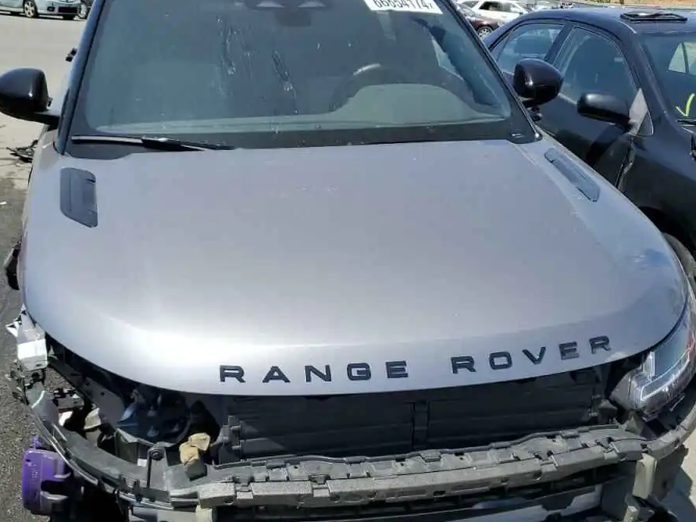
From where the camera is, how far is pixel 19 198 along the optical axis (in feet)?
21.2

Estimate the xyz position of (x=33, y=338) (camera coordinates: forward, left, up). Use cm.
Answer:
(214, 86, -21)

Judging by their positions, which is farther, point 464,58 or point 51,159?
point 464,58

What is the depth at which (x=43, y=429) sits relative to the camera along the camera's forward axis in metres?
2.12

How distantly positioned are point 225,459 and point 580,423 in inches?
36.8

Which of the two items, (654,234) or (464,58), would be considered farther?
(464,58)

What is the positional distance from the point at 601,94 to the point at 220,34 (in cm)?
258

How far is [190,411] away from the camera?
193cm

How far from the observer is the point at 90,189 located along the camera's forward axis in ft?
8.34

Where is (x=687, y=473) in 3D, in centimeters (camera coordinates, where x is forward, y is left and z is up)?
(348, -143, -90)

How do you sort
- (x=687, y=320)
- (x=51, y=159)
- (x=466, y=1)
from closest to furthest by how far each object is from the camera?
(x=687, y=320)
(x=51, y=159)
(x=466, y=1)

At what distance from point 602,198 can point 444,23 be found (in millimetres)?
1274

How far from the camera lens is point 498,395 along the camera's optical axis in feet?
6.64

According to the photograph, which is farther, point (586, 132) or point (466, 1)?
point (466, 1)

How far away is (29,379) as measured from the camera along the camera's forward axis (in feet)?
7.23

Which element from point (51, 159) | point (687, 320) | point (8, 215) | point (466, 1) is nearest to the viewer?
point (687, 320)

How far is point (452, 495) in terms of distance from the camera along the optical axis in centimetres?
194

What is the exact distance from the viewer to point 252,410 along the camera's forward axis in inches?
75.0

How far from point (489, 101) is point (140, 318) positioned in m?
1.92

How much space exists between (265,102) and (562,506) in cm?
177

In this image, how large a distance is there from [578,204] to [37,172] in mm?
1887

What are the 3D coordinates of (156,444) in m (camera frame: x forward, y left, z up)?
(1.92, 0.47, -0.45)

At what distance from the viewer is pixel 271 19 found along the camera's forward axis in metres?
3.32
